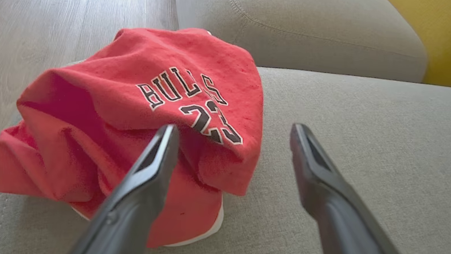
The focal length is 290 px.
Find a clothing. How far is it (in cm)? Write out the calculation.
Position in the image: (164, 77)
Edges: (30, 84), (254, 167)
Span in pixels = sqrt((254 - 30)**2 + (167 - 84)**2) = 239 px
Actual span ~ 15.0 cm
Depth = focal length * actual span / span in pixels = 290 * 15.0 / 239 = 18.2 cm
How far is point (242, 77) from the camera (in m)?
0.236
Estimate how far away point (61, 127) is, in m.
0.179
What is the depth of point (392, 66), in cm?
66.2
